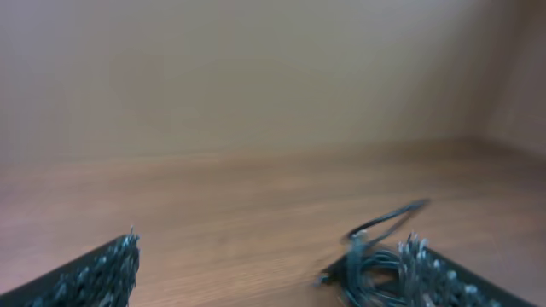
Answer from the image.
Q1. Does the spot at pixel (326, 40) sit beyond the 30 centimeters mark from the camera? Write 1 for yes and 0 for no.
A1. 1

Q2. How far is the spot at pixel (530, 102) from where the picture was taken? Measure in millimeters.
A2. 813 millimeters or so.

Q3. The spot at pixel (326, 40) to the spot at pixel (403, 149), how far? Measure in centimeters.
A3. It comes to 36.0 centimeters.

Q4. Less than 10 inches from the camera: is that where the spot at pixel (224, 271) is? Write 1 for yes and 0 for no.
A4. 0

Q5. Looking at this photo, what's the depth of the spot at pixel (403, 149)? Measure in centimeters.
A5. Around 74.6 centimeters.

